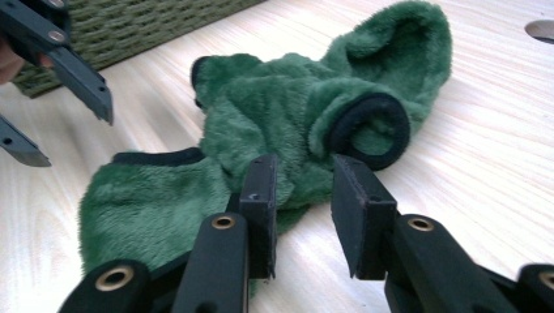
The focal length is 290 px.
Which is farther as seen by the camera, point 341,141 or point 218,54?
point 218,54

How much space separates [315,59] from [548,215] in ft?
0.70

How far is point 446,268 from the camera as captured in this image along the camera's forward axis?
54 mm

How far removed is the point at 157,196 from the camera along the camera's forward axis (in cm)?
15.1

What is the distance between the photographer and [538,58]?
0.822ft

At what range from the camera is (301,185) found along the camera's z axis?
160 mm

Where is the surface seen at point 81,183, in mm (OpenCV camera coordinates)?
(-148, 20, 214)

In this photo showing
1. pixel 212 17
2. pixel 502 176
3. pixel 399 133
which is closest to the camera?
pixel 399 133

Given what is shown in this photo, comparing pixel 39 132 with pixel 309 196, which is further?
pixel 39 132

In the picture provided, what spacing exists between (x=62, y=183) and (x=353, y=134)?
217mm

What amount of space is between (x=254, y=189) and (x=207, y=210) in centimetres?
7.4

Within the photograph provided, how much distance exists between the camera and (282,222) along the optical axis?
0.563 ft

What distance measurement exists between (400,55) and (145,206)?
0.21m

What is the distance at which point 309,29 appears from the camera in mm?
324

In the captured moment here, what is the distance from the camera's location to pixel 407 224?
68 millimetres

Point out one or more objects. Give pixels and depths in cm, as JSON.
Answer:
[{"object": "black-trimmed cuff", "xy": [369, 131], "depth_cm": 15.5}]

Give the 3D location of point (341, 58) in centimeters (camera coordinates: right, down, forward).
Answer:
(4.9, -7.4, 21.2)

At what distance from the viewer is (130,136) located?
24.1 centimetres
